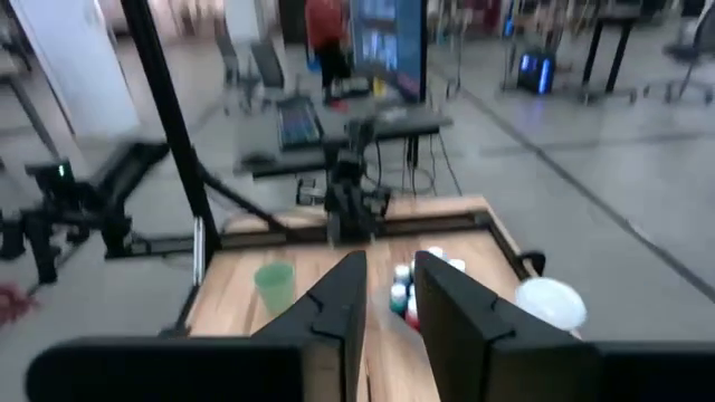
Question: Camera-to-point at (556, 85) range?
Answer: 4.81 meters

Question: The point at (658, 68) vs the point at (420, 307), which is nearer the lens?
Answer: the point at (420, 307)

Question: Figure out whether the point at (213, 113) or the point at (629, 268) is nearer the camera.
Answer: the point at (629, 268)

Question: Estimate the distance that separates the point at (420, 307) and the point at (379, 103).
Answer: 1.48 meters

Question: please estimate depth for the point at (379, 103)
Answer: 1.51 meters

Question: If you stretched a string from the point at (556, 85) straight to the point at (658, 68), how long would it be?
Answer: 1.30 meters

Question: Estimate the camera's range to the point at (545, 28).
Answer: 4.52 meters

